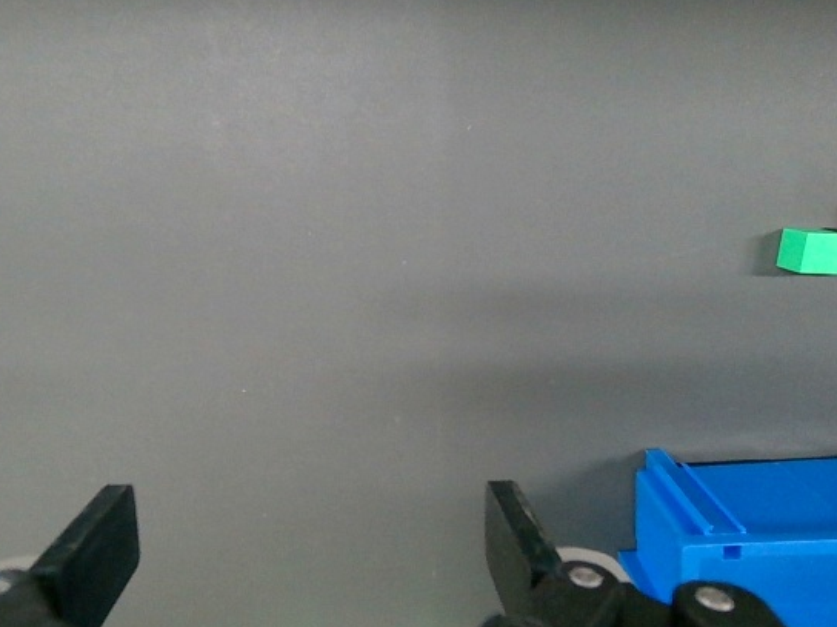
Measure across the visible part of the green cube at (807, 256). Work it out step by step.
True span ≈ 3.8 cm
Edges: (807, 272), (809, 229)
Span in pixels = √((809 - 807)² + (272 - 229)²) = 43 px
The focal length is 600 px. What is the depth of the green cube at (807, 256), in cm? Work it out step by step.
Distance = focal length · true span / span in pixels = 600 · 3.8 / 43 = 53.0 cm
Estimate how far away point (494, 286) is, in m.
0.56
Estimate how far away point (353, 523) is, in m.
0.63
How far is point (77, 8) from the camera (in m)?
0.55
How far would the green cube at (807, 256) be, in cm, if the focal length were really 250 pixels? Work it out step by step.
Distance = focal length · true span / span in pixels = 250 · 3.8 / 43 = 22.1 cm
